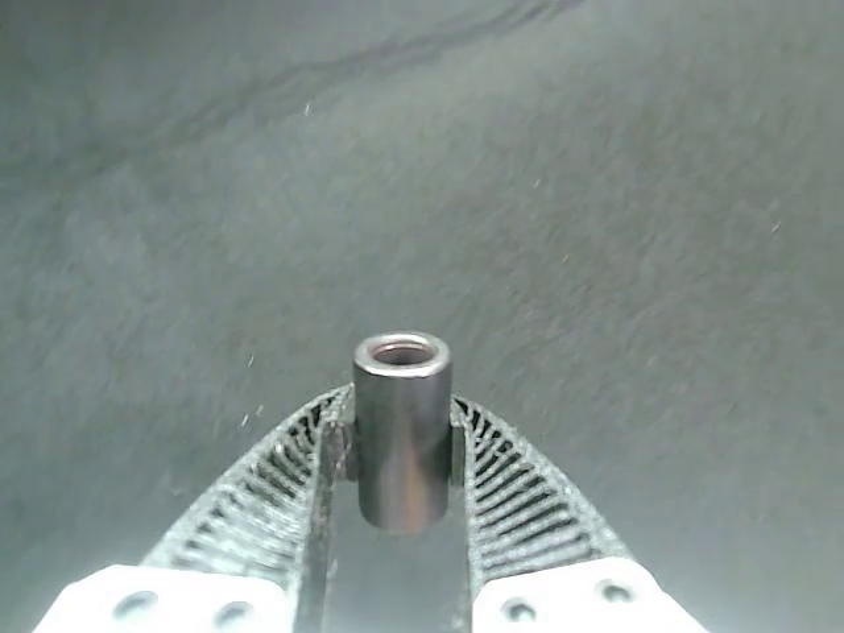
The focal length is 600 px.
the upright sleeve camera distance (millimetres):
113
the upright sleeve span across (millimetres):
20
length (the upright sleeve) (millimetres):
41
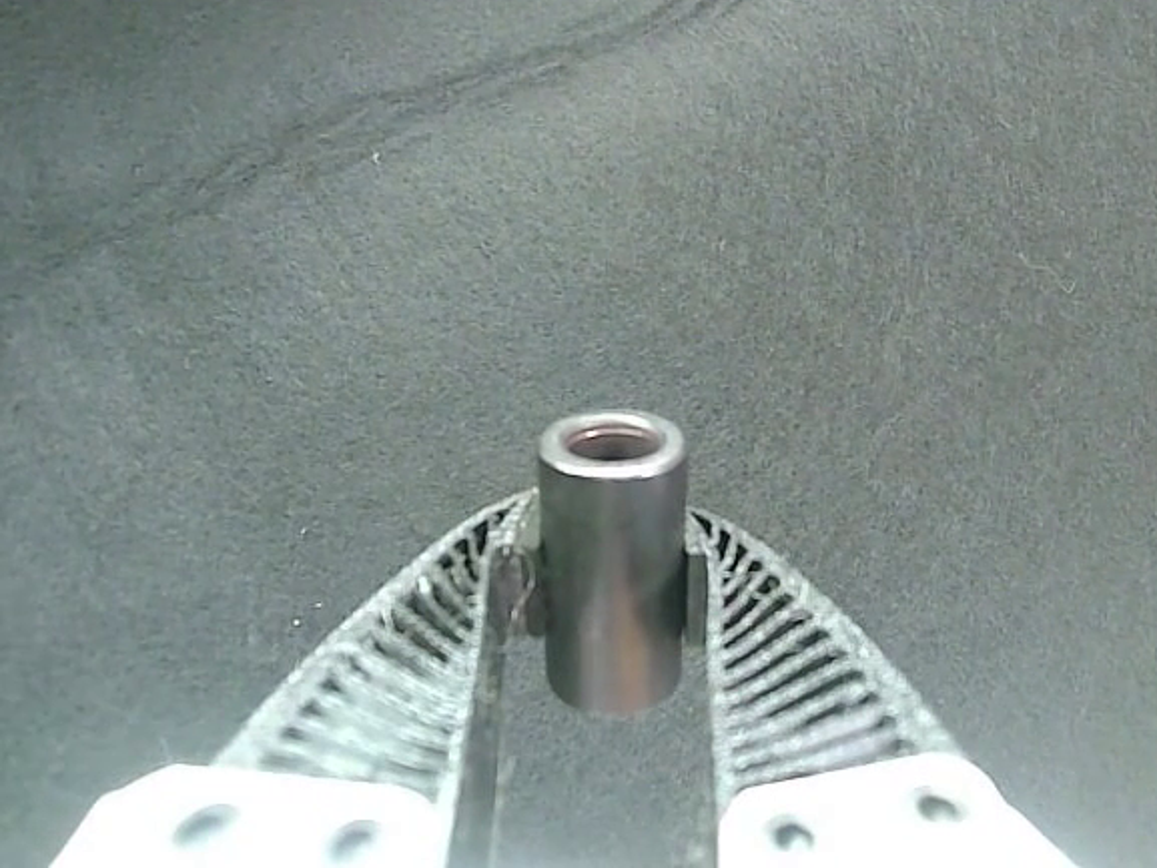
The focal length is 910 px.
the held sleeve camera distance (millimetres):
116
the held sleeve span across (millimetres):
19
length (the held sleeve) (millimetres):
42
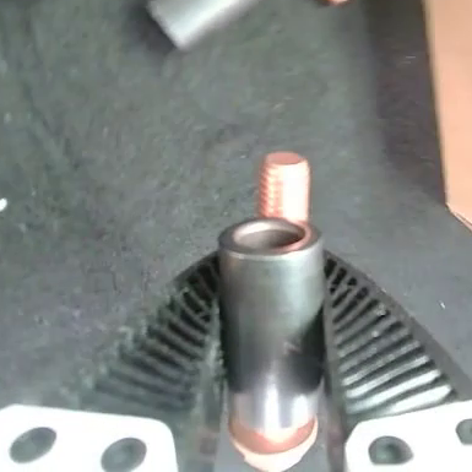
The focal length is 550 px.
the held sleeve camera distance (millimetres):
100
